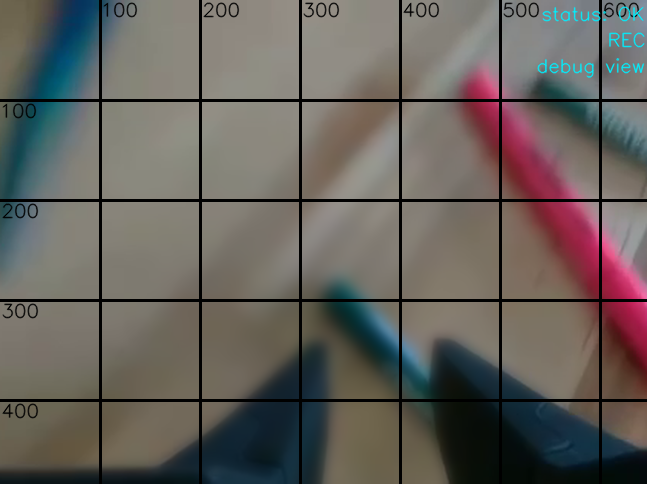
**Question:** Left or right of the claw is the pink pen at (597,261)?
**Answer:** Right, as far as I can tell.

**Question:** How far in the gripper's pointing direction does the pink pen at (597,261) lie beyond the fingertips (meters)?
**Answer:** 0.045 meters more.

